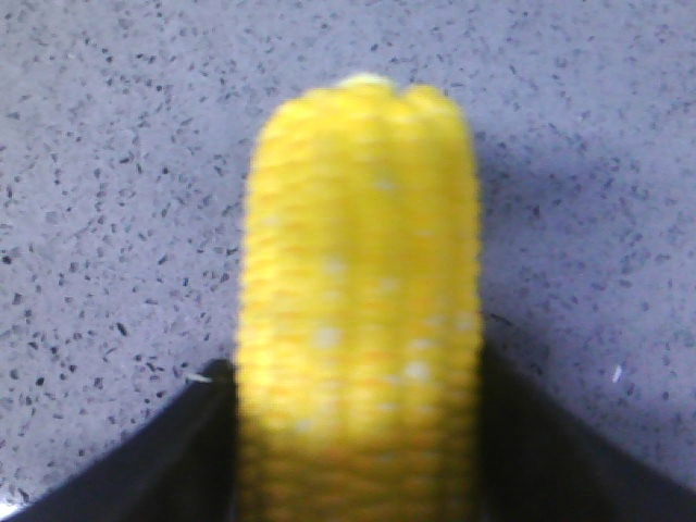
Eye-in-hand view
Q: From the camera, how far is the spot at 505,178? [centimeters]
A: About 15.3 centimeters
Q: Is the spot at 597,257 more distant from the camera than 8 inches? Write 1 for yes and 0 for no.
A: 0
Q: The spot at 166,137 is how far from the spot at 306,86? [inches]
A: About 1.6 inches
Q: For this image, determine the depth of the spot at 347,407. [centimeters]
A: About 8.7 centimeters
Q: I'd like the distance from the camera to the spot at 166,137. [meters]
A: About 0.144 meters
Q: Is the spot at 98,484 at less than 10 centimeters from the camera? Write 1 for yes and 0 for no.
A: 1
